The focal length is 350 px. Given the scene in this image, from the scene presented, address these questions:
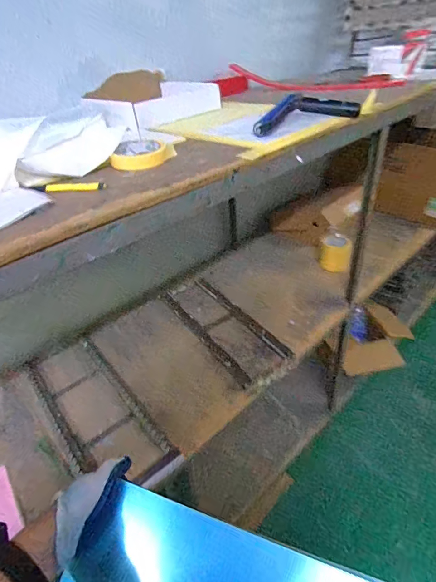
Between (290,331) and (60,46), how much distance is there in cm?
101.5

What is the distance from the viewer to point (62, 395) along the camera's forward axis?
0.959 m

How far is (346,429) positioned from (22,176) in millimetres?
1555

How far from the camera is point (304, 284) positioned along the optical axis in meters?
1.323

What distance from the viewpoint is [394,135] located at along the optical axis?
5.068ft

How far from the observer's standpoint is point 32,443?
2.759 ft

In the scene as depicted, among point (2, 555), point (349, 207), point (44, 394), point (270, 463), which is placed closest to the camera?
point (2, 555)

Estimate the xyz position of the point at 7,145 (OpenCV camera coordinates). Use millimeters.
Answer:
(-393, -271, 659)

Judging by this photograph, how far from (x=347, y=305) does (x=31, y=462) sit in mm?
987

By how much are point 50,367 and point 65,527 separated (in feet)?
2.330

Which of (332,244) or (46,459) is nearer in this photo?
(46,459)

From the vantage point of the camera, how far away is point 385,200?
1.665 meters

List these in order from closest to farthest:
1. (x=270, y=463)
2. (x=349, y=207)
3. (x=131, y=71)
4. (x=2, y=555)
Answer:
1. (x=2, y=555)
2. (x=131, y=71)
3. (x=270, y=463)
4. (x=349, y=207)

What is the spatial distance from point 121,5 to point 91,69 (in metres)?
0.186

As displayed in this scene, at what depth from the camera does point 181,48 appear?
111.2 centimetres

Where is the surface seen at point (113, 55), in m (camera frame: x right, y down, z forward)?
(-0.302, -0.677, 1.016)

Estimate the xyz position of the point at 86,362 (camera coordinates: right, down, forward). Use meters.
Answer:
(-0.397, 0.214, 1.067)

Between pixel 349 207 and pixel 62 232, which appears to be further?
pixel 349 207

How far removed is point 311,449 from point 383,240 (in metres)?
0.914

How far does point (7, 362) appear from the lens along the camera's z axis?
1.123m

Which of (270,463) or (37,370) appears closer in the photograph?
(37,370)

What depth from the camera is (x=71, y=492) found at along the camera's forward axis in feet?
1.473

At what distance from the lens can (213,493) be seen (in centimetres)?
123.8
